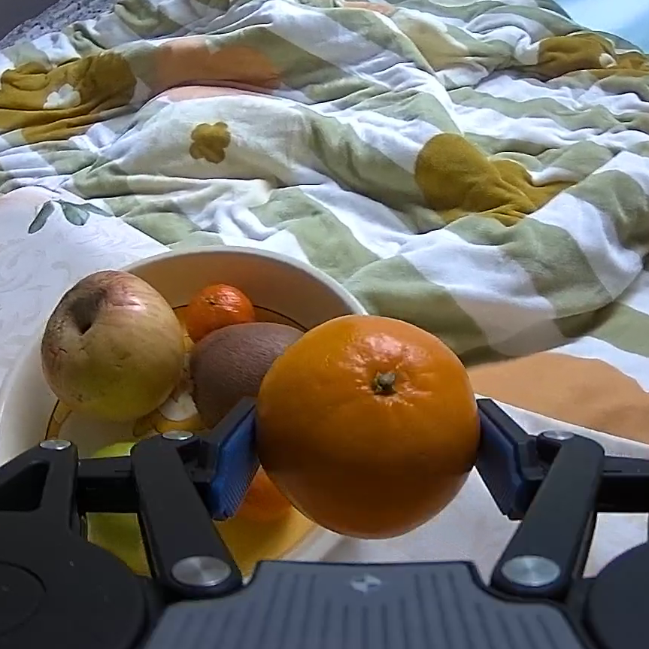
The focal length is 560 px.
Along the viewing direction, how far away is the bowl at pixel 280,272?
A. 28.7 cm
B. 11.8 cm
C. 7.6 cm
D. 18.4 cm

A

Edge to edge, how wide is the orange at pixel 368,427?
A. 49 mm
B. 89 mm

A

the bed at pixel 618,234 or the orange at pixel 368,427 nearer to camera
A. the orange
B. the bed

A

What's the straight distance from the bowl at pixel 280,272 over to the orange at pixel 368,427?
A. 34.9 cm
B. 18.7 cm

B

